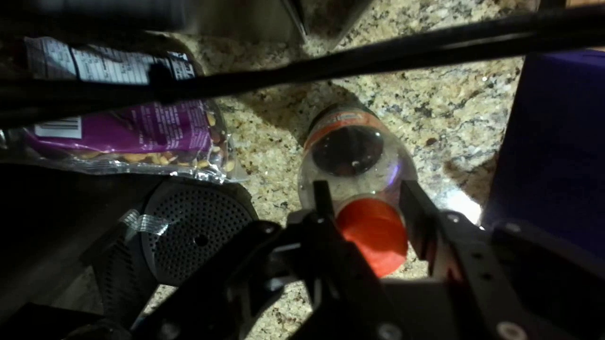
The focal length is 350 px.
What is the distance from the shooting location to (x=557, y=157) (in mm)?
352

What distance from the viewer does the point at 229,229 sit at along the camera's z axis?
347 mm

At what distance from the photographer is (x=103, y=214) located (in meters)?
0.23

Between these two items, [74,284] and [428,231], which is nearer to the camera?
[428,231]

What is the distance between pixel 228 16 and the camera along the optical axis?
0.31 m

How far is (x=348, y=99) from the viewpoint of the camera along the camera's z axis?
339mm

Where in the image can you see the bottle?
(347, 151)

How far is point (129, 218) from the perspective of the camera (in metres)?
0.31

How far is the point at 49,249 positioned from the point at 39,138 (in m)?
0.07

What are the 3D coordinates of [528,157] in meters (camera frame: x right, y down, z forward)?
(0.231, -0.014, 0.359)

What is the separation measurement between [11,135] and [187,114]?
4.43 inches

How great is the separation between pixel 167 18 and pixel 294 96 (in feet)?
0.42

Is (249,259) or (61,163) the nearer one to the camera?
(249,259)

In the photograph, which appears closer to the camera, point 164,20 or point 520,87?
point 164,20

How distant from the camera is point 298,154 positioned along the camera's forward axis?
356 mm

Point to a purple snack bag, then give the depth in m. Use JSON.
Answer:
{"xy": [156, 127], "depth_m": 0.270}

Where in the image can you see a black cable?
(283,76)

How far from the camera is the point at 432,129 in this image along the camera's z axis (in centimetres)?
34.4

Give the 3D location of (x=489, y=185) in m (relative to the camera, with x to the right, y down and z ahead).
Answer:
(0.191, 0.015, 0.359)

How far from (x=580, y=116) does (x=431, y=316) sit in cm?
35.6
